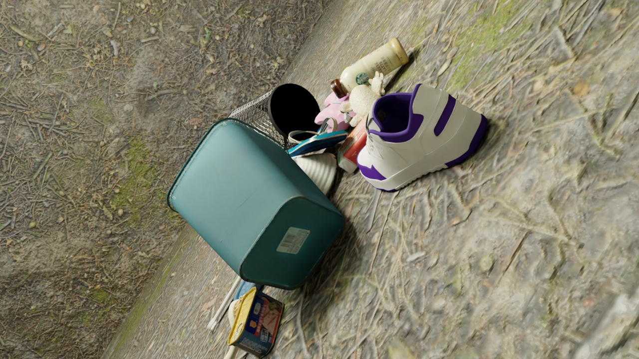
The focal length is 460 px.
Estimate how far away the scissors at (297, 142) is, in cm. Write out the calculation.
Edge pixels: (287, 135), (326, 147)
True span across the view ≈ 10.3 cm
Span in the image = sqrt((326 - 287)^2 + (147 - 135)^2) = 41 px
Depth = focal length * true span / span in the image = 460 * 10.3 / 41 = 115.6 cm
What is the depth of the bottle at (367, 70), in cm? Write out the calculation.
Edge pixels: (333, 92), (403, 48)
True span across the view ≈ 16.8 cm
Span in the image = sqrt((403 - 333)^2 + (92 - 48)^2) = 83 px
Depth = focal length * true span / span in the image = 460 * 16.8 / 83 = 93.1 cm
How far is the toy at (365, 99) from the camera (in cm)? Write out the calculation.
Edge pixels: (383, 77), (348, 121)
True span across the view ≈ 11.1 cm
Span in the image = sqrt((383 - 348)^2 + (121 - 77)^2) = 56 px
Depth = focal length * true span / span in the image = 460 * 11.1 / 56 = 91.2 cm
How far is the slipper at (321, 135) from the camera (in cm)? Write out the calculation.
Edge pixels: (287, 154), (345, 131)
True span across the view ≈ 12.8 cm
Span in the image = sqrt((345 - 287)^2 + (154 - 131)^2) = 62 px
Depth = focal length * true span / span in the image = 460 * 12.8 / 62 = 95.0 cm
